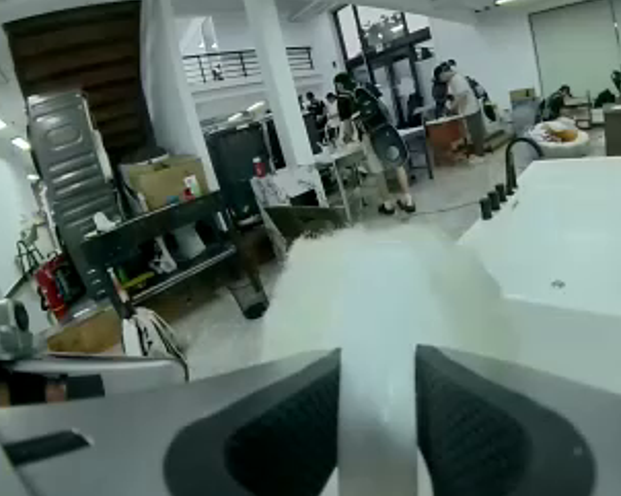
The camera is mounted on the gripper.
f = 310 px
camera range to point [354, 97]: 9.4 feet
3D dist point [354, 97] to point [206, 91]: 20.6 feet
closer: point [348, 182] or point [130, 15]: Point [130, 15]
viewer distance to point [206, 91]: 24.9 feet
